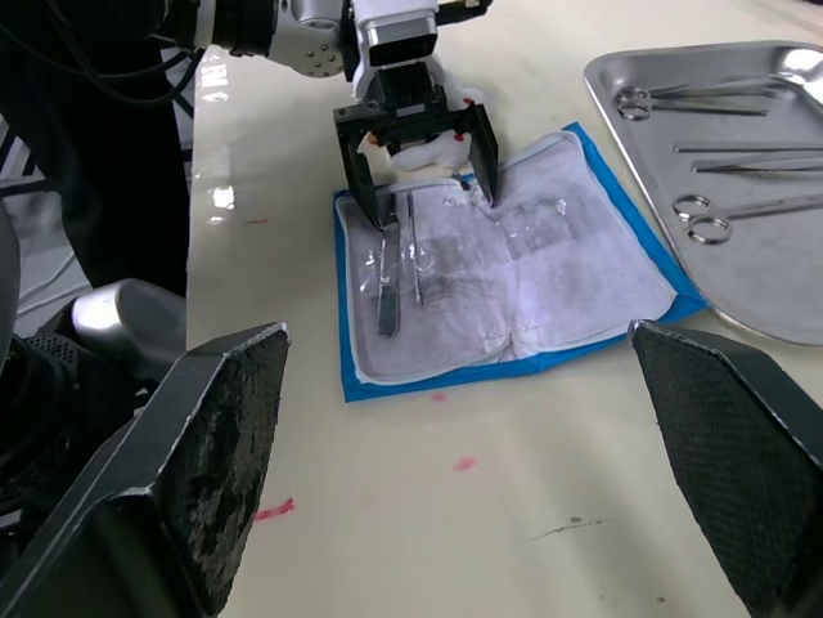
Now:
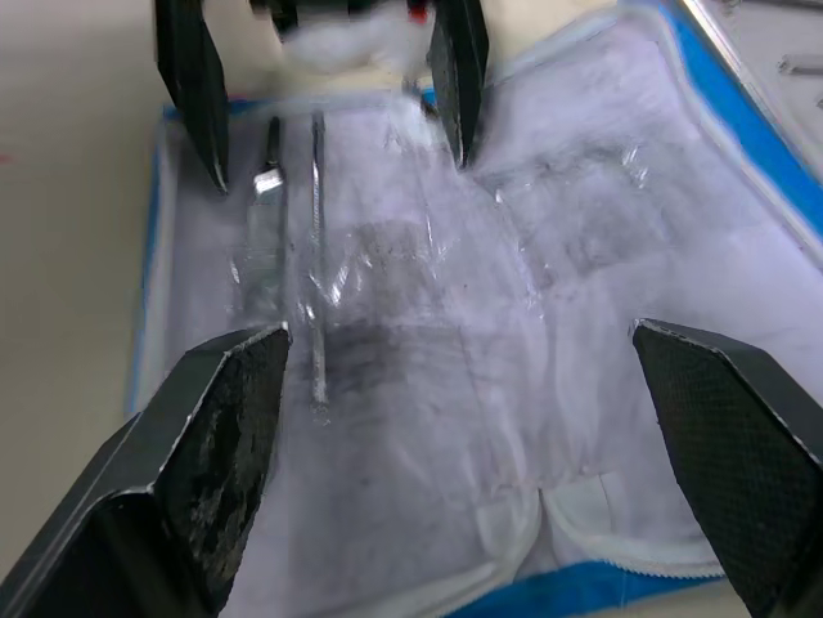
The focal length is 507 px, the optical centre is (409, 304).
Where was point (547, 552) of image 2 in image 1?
[511, 354]
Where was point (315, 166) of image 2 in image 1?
[409, 215]
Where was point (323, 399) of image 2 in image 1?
[420, 303]
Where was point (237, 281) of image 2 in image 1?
[381, 268]
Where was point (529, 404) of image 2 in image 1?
[505, 304]
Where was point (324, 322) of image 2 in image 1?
[418, 276]
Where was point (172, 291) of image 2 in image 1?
[356, 272]
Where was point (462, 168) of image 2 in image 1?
[479, 216]
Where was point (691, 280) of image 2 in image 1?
[580, 254]
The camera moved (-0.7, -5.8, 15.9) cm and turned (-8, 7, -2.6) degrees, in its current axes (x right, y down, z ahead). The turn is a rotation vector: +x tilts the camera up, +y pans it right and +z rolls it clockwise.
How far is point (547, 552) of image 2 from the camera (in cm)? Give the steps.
In image 1: (511, 354)
Lens distortion: small
Without the rotation = (511, 354) rotated by (8, -7, 2.6) degrees = (447, 286)
Parallax in y = 286 − 552 = -266 px
Pixels from centre = 286 − 304 = -18 px
Depth = (focal length × move down − pixels from centre × move ahead) ÷ parallax = (507 × (-5.8) − (-18) × 15.9) ÷ (-266) = (-2940.6 − (-286.2)) ÷ (-266) = -2654.4 ÷ (-266) = 10.0 cm
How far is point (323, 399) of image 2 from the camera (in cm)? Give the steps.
In image 1: (420, 303)
Lens distortion: small
Without the rotation = (420, 303) rotated by (8, -7, 2.6) degrees = (359, 231)
Parallax in y = 231 − 399 = -168 px
Pixels from centre = 231 − 304 = -73 px
Depth = (focal length × move down − pixels from centre × move ahead) ÷ parallax = (507 × (-5.8) − (-73) × 15.9) ÷ (-168) = (-2940.6 − (-1160.7)) ÷ (-168) = -1779.9 ÷ (-168) = 10.6 cm
